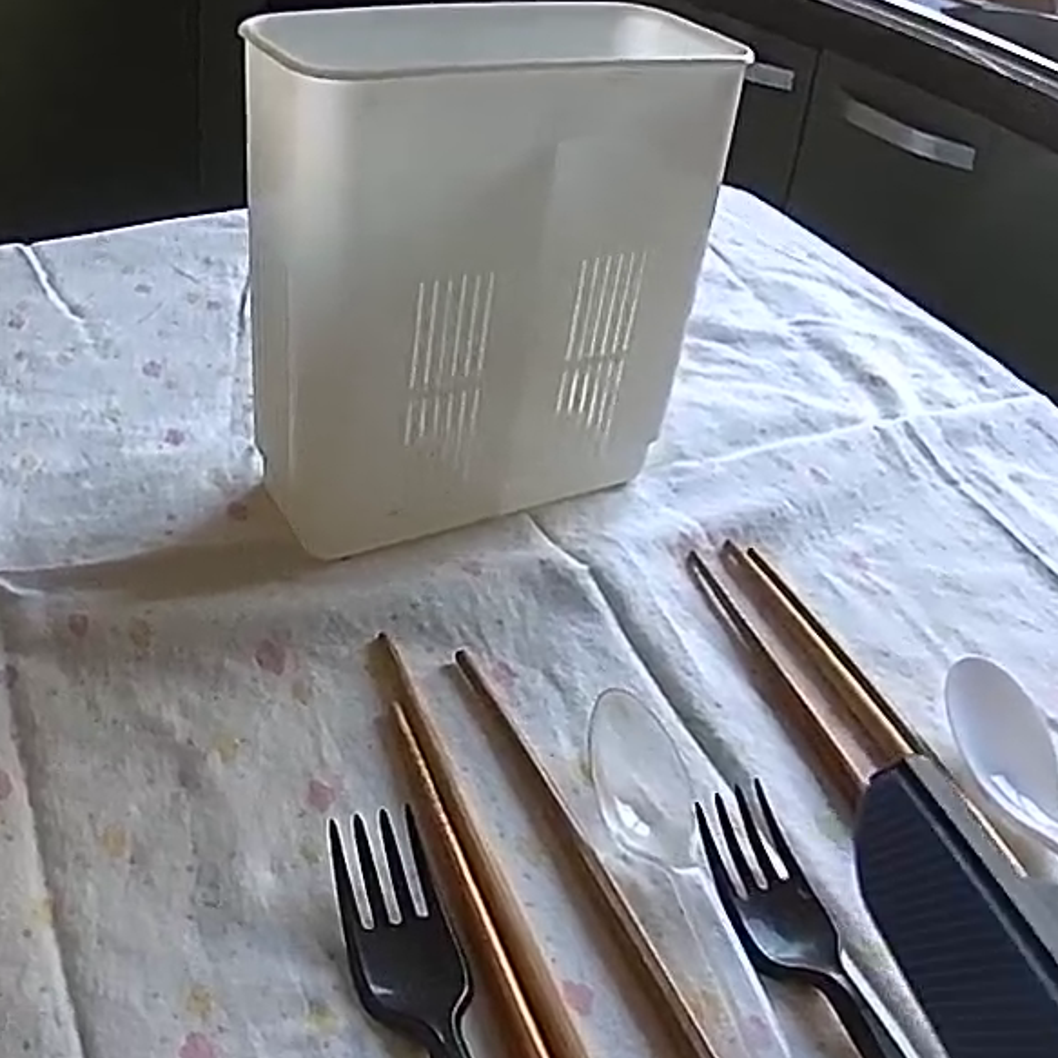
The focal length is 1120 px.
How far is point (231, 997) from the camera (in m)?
0.23
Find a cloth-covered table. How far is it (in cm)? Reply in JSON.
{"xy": [40, 434], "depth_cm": 40.0}
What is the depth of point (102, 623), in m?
0.32
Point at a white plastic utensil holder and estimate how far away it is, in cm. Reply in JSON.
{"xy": [489, 267], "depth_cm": 31.0}
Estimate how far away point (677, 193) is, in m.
0.32
